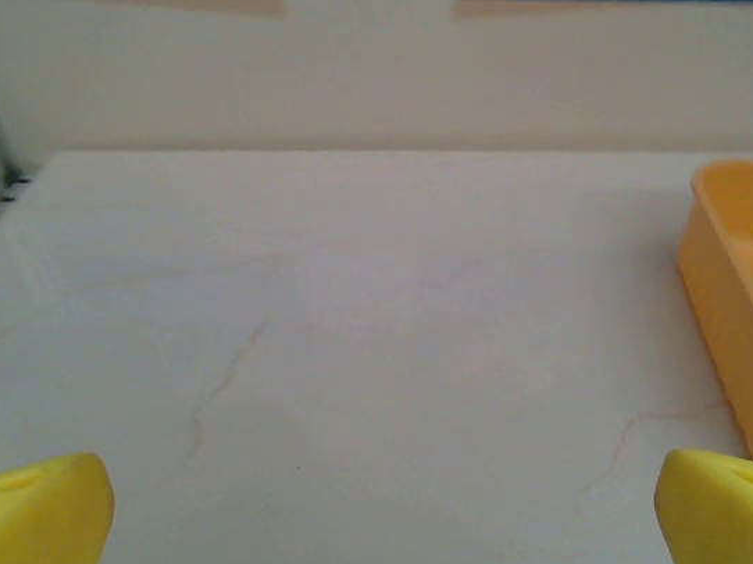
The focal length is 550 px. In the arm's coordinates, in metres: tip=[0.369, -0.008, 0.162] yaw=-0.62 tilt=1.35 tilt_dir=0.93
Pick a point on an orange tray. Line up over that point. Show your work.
Orange tray: pixel (723, 270)
Going straight down, the gripper lands: below the picture
Offset right in the picture ~ 0.189 m
Offset up in the picture ~ 0.179 m
Picture right, in the arm's axes = (cos(yaw), sin(yaw)) = (cos(-0.62), sin(-0.62)) = (0.814, -0.581)
Picture up, in the arm's axes = (-sin(yaw), cos(yaw)) = (0.581, 0.814)
Move = offset right * picture right + offset up * picture up = 0.189 * (0.814, -0.581) + 0.179 * (0.581, 0.814) = (0.258, 0.036) m
Goal = tip + move = (0.369, -0.008) + (0.258, 0.036) = (0.627, 0.028) m
Distance to move = sqrt(0.258**2 + 0.036**2) = 0.260 m
Lined up to begin with (within 0.02 m)? 0.260 >= 0.02, so no
